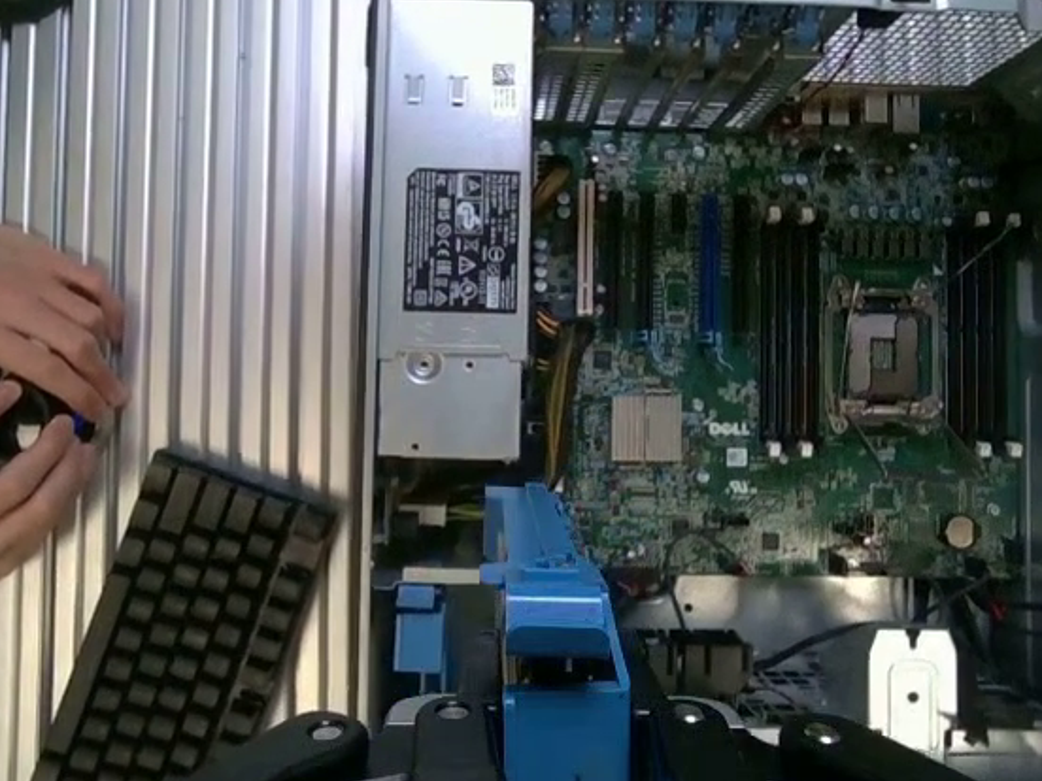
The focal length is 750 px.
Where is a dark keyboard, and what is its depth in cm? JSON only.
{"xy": [176, 632], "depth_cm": 45.2}
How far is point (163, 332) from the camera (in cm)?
49.1
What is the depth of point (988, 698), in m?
0.426
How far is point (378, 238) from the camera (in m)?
0.328
